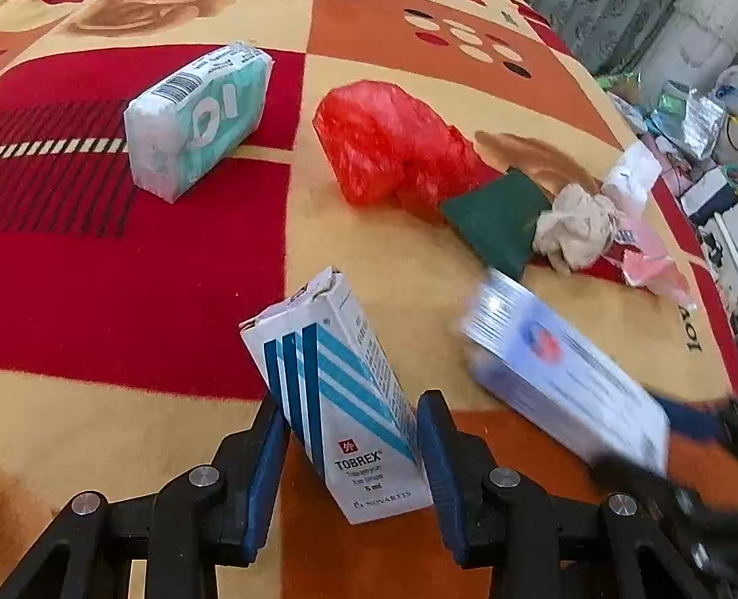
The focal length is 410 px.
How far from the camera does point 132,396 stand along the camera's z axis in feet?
0.408

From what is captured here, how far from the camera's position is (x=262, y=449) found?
0.282ft

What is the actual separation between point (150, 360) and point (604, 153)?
1.314ft

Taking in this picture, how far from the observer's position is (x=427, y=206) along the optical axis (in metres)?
0.193

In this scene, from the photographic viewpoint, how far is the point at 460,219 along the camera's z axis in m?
0.189

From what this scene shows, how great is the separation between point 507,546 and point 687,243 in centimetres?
39.3

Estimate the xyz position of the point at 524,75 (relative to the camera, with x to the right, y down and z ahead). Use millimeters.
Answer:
(168, -240, 364)

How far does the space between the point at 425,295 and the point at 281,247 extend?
2.67 inches

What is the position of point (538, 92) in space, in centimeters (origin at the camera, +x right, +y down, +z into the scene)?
(17.4, -21.1, 35.0)

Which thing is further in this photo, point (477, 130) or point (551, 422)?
point (477, 130)

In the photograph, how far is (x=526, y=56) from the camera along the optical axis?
1.337ft

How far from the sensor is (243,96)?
0.167 metres

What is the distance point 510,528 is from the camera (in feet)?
0.202

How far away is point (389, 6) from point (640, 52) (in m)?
2.294

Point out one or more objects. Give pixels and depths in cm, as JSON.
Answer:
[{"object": "pink wrapper", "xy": [654, 271], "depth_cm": 19.6}, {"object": "teal tissue pack", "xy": [198, 120], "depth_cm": 14.8}, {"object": "patterned blanket", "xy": [64, 284], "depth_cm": 13.5}, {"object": "white Tobrex eye-drop box", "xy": [339, 395], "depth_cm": 9.8}, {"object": "red plastic bag", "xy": [392, 146], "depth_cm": 16.8}]

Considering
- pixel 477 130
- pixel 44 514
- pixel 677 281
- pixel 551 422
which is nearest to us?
pixel 44 514

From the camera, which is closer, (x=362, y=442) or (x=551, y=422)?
(x=362, y=442)

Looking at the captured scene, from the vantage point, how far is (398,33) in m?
0.329
